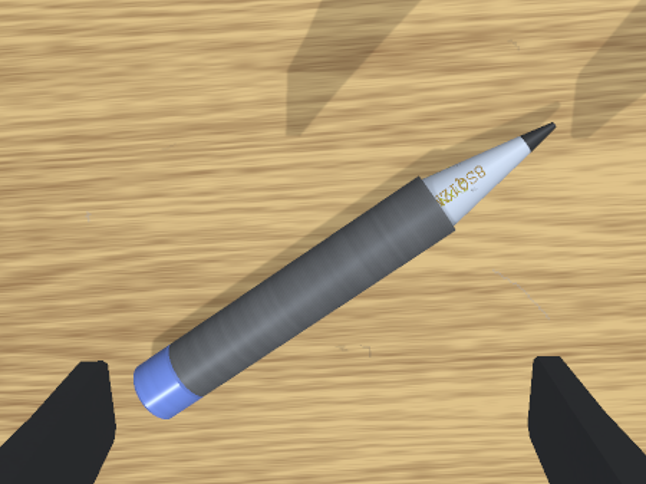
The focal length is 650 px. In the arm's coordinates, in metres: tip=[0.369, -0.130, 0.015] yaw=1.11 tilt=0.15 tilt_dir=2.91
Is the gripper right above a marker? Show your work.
Marker: at (323, 279)
Spot straight below the gripper: (334, 292)
Gap right in the image ≈ -0.003 m
Gap up in the image ≈ 0.003 m
Image right, in the arm's axes = (cos(yaw), sin(yaw)) = (cos(1.11), sin(1.11)) = (0.445, 0.896)
Image up, in the arm's axes = (-sin(yaw), cos(yaw)) = (-0.896, 0.445)
Move = gap right * image right + gap up * image up = -0.003 * (0.445, 0.896) + 0.003 * (-0.896, 0.445) = (-0.004, -0.001) m
Target = tip + move = (0.369, -0.130) + (-0.004, -0.001) = (0.365, -0.131) m
Distance to move = sqrt((-0.004)^2 + (-0.001)^2) = 0.004 m
Lined up (within 0.02 m)? 0.004 < 0.02, so yes
